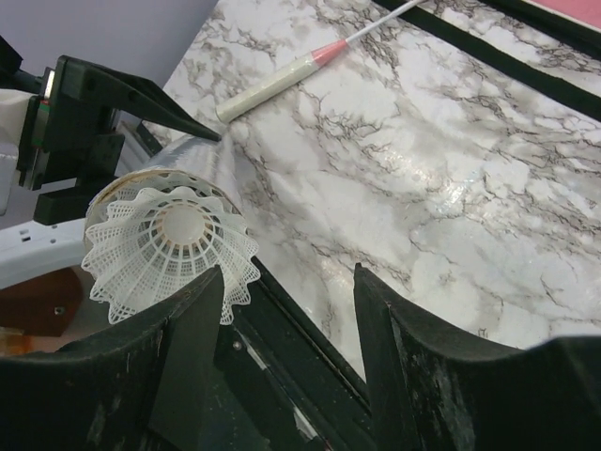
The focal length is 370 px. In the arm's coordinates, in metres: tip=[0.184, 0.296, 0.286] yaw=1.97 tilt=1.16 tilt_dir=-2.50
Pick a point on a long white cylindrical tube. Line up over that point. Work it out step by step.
Long white cylindrical tube: pixel (303, 66)
Where the gripper would land: (424, 297)
Error right in the picture ≈ -0.122 m
Error up in the picture ≈ 0.297 m
Picture right, in the arm's axes = (cos(yaw), sin(yaw)) = (cos(1.97), sin(1.97)) = (-0.389, 0.921)
Picture up, in the arm's axes = (-sin(yaw), cos(yaw)) = (-0.921, -0.389)
Move = error right · picture right + error up · picture up = -0.122 · (-0.389, 0.921) + 0.297 · (-0.921, -0.389) = (-0.226, -0.228) m
Goal = tip + move = (0.184, 0.296) + (-0.226, -0.228) = (-0.042, 0.068) m
Distance to move = √((-0.226)² + (-0.228)²) = 0.321 m
Lined up before the move (within 0.02 m)? 0.321 ≥ 0.02, so no
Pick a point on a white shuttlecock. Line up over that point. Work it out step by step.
White shuttlecock: pixel (157, 240)
Where the gripper would land: (424, 297)
Error right in the picture ≈ -0.081 m
Error up in the picture ≈ 0.023 m
Picture right, in the arm's axes = (cos(yaw), sin(yaw)) = (cos(1.97), sin(1.97)) = (-0.389, 0.921)
Picture up, in the arm's axes = (-sin(yaw), cos(yaw)) = (-0.921, -0.389)
Move = error right · picture right + error up · picture up = -0.081 · (-0.389, 0.921) + 0.023 · (-0.921, -0.389) = (0.010, -0.084) m
Goal = tip + move = (0.184, 0.296) + (0.010, -0.084) = (0.194, 0.212) m
Distance to move = √(0.010² + (-0.084)²) = 0.085 m
Lined up before the move (within 0.02 m)? 0.085 ≥ 0.02, so no
